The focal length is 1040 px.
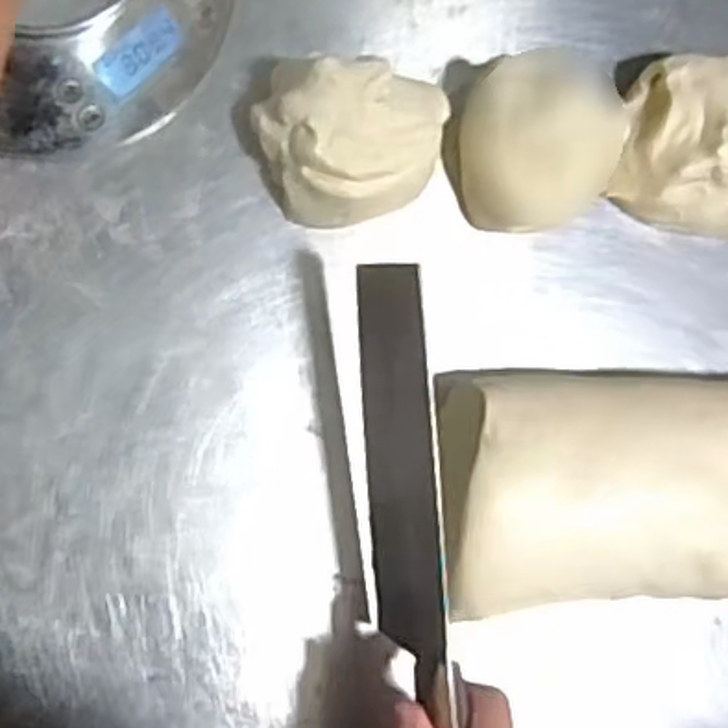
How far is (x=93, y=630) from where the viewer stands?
0.512m

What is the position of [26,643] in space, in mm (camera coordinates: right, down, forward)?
(-167, 139, 504)

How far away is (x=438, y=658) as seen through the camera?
0.465 meters

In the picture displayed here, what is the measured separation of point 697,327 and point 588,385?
138 millimetres

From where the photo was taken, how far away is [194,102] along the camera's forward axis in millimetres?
523

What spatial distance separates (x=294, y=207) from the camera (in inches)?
20.61

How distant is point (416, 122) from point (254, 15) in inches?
4.21

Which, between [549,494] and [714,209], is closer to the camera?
[549,494]

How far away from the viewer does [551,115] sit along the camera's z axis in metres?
0.522

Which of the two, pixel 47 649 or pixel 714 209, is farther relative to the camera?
pixel 714 209

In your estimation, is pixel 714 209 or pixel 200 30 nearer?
pixel 200 30

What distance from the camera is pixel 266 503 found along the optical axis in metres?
0.533

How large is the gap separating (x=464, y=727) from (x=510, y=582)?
0.076 metres

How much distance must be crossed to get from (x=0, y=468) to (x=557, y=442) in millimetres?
272

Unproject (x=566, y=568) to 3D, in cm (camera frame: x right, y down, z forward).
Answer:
(9.7, 9.9, 50.8)

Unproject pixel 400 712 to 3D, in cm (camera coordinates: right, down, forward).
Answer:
(1.5, 15.4, 45.9)

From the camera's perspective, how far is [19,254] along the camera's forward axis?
508 millimetres

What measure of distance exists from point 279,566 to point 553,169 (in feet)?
0.806

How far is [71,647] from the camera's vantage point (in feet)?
1.670

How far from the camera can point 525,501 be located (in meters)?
0.499

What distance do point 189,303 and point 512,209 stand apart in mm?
174
